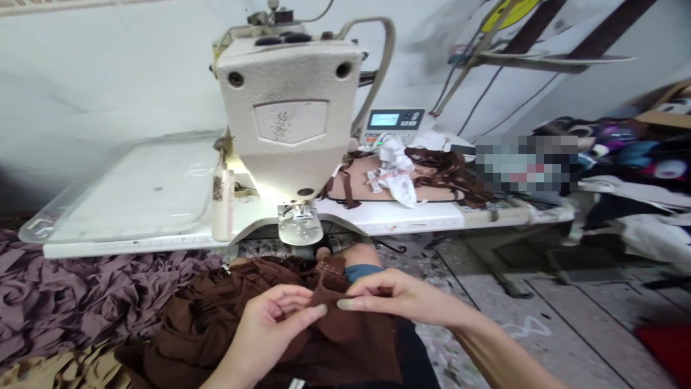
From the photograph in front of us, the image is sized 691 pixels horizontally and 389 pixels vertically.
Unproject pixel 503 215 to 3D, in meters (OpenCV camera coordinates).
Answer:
(0.331, 0.063, 0.581)

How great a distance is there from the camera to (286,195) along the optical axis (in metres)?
0.208

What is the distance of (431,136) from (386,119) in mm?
236

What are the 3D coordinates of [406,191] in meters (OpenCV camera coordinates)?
(0.132, -0.009, 0.548)

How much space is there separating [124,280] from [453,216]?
1.192 m

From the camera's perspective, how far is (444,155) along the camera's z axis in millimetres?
655

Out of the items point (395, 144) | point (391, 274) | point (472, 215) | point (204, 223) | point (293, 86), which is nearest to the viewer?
point (293, 86)

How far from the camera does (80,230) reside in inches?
12.18

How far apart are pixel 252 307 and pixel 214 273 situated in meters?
0.280

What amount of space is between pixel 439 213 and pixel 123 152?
1025mm

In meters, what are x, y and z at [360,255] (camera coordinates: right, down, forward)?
(0.035, 0.220, 0.587)

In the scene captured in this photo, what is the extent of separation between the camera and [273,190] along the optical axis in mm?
196

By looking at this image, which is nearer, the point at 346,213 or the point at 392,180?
the point at 346,213

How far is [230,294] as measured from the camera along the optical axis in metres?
0.353

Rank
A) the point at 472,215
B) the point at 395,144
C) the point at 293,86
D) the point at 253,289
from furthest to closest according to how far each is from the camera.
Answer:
1. the point at 395,144
2. the point at 472,215
3. the point at 253,289
4. the point at 293,86

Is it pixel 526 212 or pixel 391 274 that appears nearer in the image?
pixel 391 274

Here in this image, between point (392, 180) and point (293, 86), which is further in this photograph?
point (392, 180)

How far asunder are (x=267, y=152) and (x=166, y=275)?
3.544ft

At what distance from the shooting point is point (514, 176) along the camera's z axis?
0.595m

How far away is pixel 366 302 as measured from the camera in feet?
0.868

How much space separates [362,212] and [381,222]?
0.158 feet

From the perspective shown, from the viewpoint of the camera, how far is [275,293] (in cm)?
24.6

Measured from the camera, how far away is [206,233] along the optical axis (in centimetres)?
38.3
